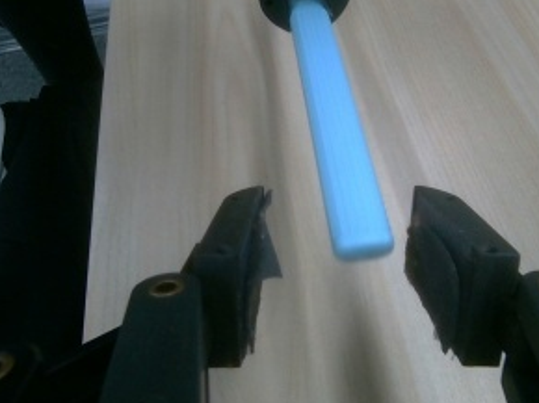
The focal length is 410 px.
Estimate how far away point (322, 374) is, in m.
0.14
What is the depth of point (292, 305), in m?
0.15
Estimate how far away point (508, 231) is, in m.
0.15
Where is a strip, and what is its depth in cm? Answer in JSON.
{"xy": [346, 164], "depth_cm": 9.5}
